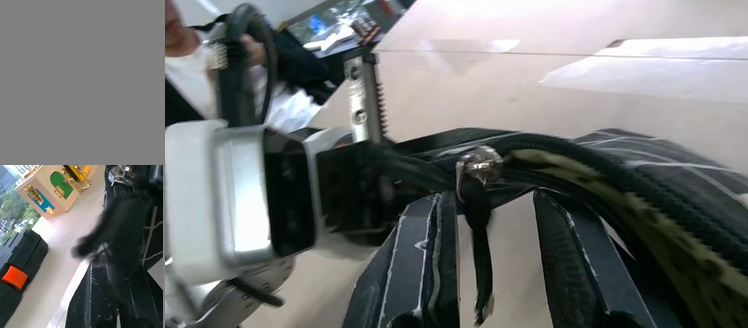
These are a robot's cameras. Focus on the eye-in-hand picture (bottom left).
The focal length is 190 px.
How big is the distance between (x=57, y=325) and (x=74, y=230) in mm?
192

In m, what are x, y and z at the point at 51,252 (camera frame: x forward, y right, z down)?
(0.376, -0.058, 0.012)

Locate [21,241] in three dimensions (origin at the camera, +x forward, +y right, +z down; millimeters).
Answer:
(352, -107, -8)

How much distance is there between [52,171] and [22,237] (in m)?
0.183

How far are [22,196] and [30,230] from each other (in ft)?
0.535

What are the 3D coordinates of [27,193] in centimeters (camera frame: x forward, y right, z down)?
(47.1, -12.9, -12.7)

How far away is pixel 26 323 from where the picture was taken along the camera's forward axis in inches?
10.59

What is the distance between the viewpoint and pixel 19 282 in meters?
0.320

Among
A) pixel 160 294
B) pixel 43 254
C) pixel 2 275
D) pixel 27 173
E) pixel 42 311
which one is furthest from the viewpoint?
pixel 27 173

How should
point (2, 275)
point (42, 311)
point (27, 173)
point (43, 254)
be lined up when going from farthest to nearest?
point (27, 173), point (43, 254), point (2, 275), point (42, 311)

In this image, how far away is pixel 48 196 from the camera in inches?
17.74

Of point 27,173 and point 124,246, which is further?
point 27,173

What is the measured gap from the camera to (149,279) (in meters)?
0.072

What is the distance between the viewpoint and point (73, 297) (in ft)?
0.231

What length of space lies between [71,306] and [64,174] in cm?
44.4

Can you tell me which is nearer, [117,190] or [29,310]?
[117,190]

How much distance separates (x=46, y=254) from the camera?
1.258ft

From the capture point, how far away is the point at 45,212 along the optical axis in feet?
1.661

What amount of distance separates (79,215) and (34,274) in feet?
0.498

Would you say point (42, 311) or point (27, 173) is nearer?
point (42, 311)

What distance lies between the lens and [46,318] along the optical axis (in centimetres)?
24.8

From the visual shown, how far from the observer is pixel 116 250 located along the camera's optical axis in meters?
0.069

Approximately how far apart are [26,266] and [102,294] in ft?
0.961
